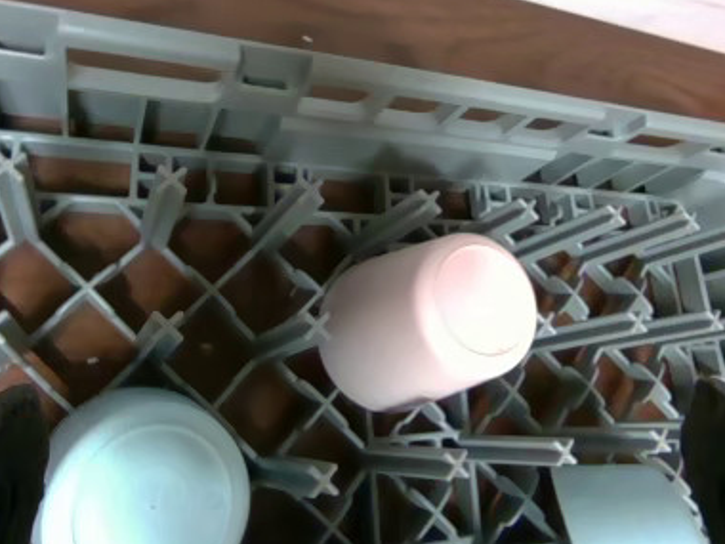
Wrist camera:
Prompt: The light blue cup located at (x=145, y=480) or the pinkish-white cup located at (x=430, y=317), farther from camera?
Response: the pinkish-white cup

